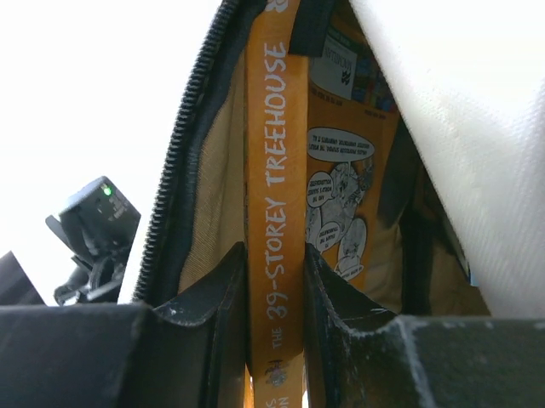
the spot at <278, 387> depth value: 121 millimetres
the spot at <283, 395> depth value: 122 millimetres
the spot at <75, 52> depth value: 531 millimetres
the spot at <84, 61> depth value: 535 millimetres
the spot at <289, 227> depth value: 112 millimetres
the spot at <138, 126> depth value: 564 millimetres
